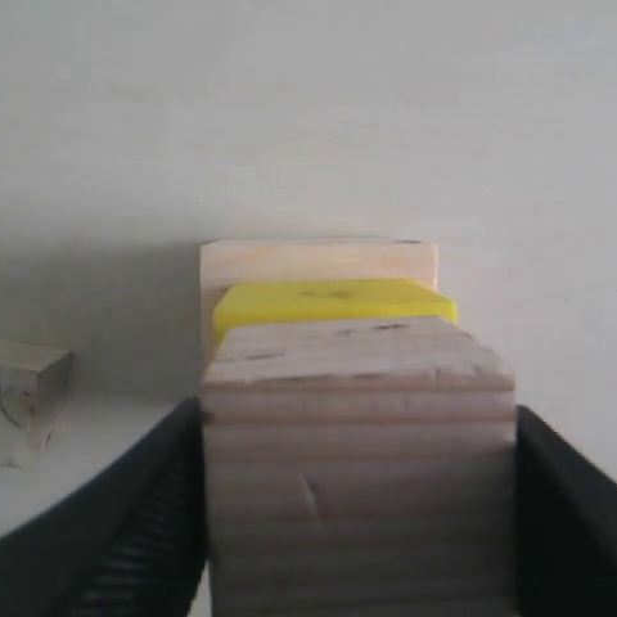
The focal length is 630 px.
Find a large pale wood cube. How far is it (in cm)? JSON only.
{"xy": [5, 386], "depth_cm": 24.3}
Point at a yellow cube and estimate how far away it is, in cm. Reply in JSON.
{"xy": [283, 301], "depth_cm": 16.5}
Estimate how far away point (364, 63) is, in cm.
28.5
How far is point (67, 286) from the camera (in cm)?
27.9
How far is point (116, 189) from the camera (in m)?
0.278
